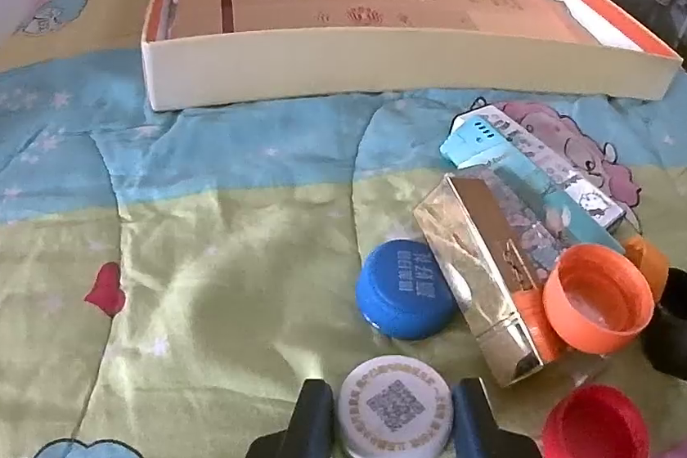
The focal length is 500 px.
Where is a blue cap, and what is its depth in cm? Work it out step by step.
Location: (402, 296)
Edges: (378, 246), (422, 337)
Apparent size = sqrt((422 - 378)^2 + (337 - 246)^2) = 101 px
True size ≈ 3.0 cm
Distance = focal length * true size / apparent size = 500 * 3.0 / 101 = 14.9 cm
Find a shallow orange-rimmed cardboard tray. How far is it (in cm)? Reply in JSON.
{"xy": [262, 7], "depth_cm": 25.5}
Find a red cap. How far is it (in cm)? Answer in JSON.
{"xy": [594, 436], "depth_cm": 12.5}
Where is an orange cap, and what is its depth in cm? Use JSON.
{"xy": [598, 299], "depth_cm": 13.4}
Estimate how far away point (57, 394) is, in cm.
11.1
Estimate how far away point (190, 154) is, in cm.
17.6
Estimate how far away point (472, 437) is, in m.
0.095
